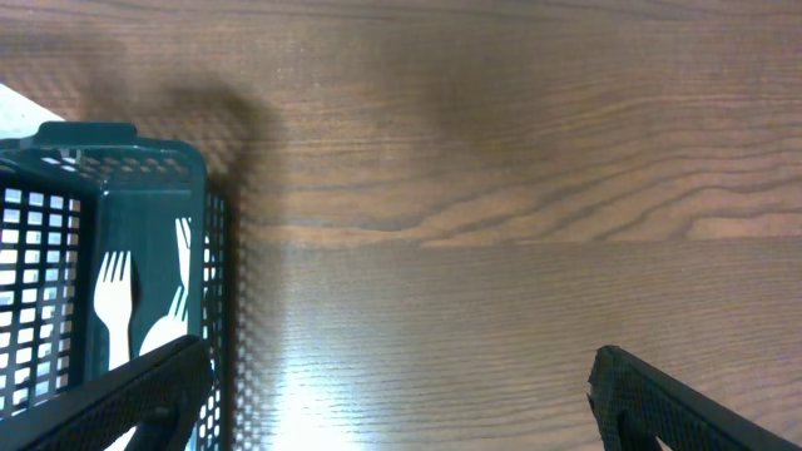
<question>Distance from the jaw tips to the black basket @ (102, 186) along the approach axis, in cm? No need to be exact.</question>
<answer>21 centimeters ahead.</answer>
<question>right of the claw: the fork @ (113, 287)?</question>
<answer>No.</answer>
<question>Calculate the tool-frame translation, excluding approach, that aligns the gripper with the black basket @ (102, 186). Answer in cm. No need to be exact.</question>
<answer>Shift 22 centimeters to the left and 3 centimeters down.</answer>
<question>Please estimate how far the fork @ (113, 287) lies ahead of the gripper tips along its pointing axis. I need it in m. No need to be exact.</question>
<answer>About 0.18 meters, forward only.</answer>
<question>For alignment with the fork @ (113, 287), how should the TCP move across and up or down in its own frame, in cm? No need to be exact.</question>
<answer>To line the gripper up with the fork @ (113, 287) in its own frame, it should move 21 centimeters to the left and 10 centimeters down.</answer>
